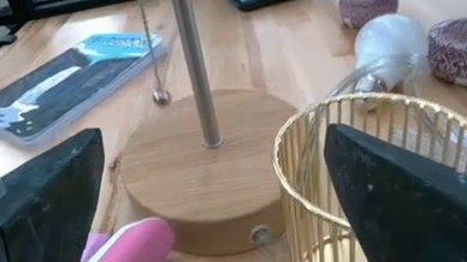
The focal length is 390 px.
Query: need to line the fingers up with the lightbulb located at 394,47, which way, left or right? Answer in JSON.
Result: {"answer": "right"}
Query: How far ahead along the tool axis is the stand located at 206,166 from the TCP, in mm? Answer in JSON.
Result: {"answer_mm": 129}
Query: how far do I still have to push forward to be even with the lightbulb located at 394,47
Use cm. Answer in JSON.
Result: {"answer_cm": 20.8}
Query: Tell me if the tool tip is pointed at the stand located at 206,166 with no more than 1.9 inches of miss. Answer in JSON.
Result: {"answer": false}
